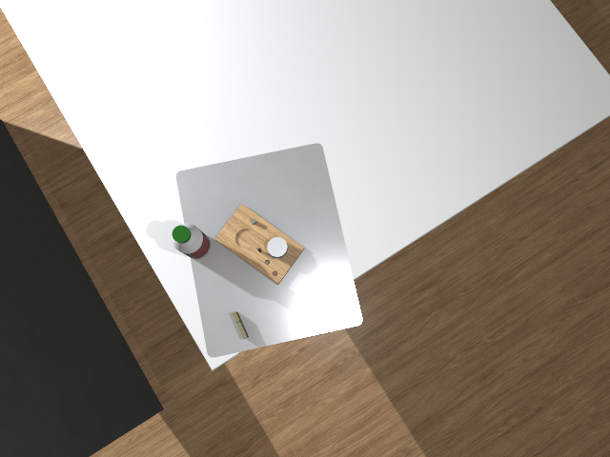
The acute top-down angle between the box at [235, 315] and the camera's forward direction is 27°.
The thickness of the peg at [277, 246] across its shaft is 3.8 centimeters.
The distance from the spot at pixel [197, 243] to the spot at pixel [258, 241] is 13.8 centimeters.
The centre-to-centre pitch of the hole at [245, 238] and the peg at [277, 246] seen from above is 6.8 centimeters.
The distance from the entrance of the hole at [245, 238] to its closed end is 0.5 centimeters.
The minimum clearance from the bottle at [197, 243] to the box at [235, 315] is 12.6 centimeters.
